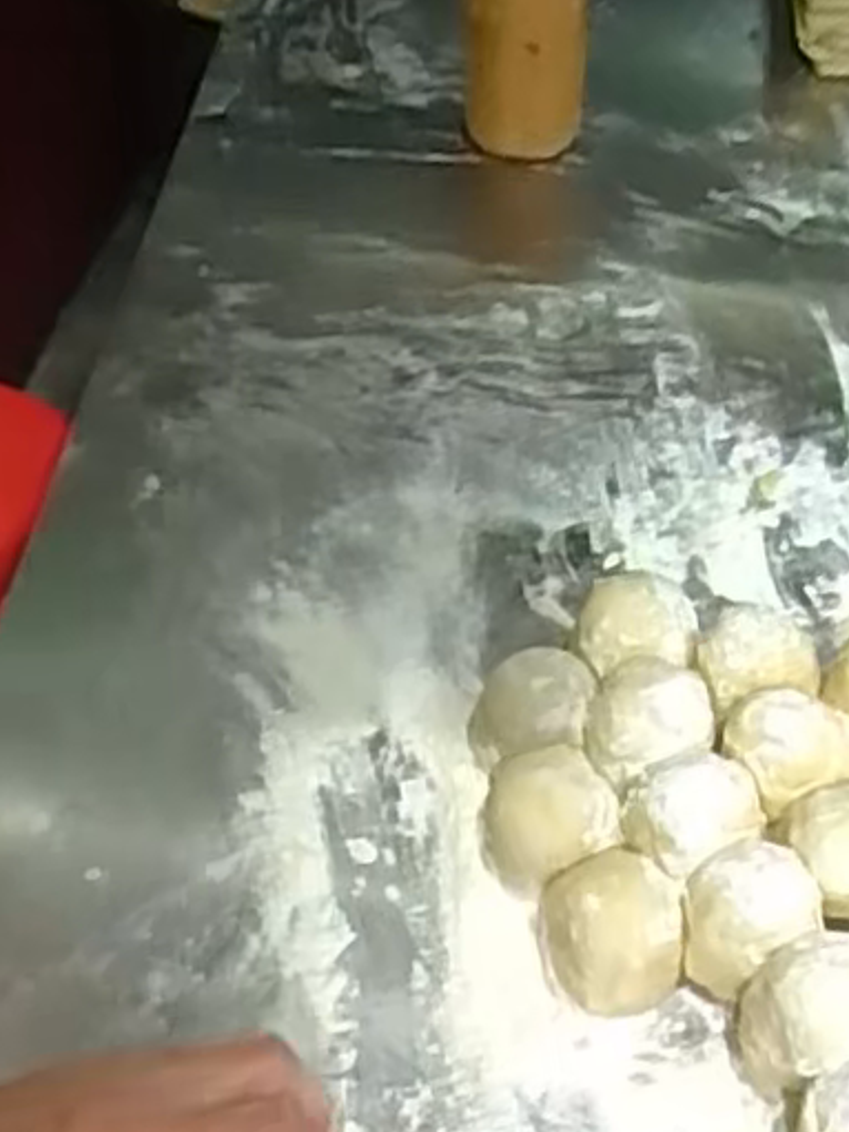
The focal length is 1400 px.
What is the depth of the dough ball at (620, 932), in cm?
55.2
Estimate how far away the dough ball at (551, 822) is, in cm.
57.9
